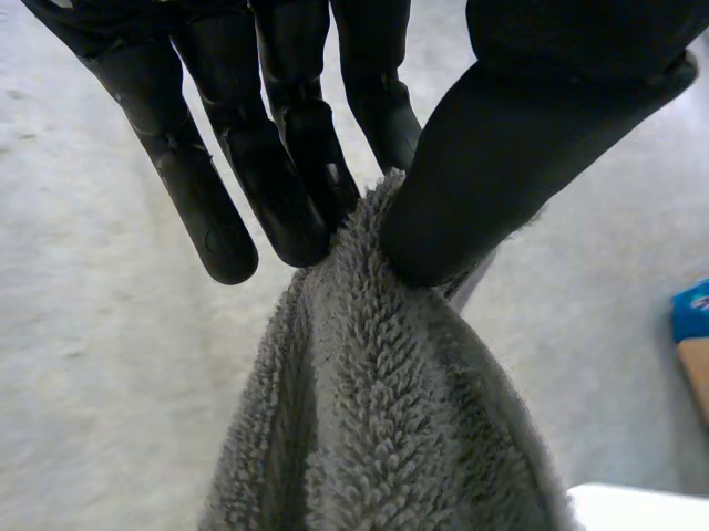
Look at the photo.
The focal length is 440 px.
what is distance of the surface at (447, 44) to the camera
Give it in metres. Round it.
1.04 metres

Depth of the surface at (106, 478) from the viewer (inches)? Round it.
20 inches

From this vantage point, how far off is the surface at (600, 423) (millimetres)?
976 millimetres

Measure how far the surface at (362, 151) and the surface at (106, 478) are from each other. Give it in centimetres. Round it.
66 centimetres

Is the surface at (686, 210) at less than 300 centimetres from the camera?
yep

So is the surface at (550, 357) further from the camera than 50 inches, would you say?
nope

